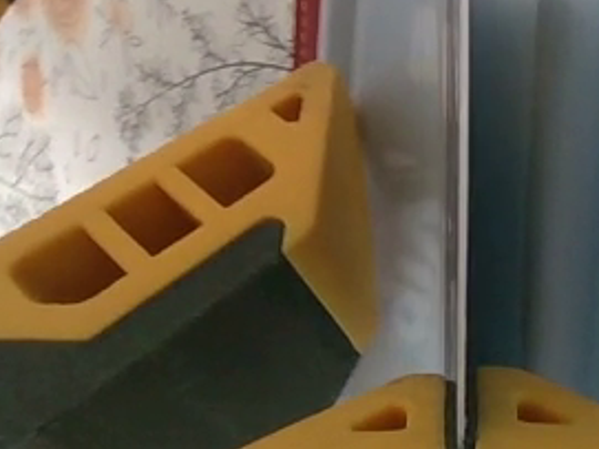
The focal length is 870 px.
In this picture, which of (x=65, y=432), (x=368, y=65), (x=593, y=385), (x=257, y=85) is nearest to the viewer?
(x=65, y=432)

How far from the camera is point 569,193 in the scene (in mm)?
114

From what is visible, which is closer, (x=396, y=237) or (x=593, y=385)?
(x=593, y=385)

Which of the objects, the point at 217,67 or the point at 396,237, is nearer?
the point at 396,237

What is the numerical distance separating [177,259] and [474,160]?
0.046 meters

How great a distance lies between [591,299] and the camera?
0.114 m

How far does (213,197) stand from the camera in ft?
0.404

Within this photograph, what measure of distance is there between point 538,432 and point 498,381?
11 mm

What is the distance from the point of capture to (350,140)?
0.135 metres

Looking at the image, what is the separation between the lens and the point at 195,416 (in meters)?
0.111

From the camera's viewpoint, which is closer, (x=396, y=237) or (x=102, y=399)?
(x=102, y=399)

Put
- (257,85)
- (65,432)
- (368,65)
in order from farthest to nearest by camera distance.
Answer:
(257,85) > (368,65) > (65,432)

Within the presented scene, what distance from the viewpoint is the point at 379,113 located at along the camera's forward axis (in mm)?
144

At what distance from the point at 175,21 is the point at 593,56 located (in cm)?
12.9

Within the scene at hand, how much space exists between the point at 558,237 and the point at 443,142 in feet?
0.084

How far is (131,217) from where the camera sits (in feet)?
0.381

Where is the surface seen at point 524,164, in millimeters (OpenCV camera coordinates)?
(31, -8, 119)

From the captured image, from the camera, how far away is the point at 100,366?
3.86 inches

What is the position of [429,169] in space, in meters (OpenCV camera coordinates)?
(0.021, -0.009, 0.137)

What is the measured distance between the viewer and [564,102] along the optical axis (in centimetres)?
11.1

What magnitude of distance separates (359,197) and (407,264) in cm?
1.8

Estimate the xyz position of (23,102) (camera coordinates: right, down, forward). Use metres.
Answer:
(-0.096, -0.044, 0.324)
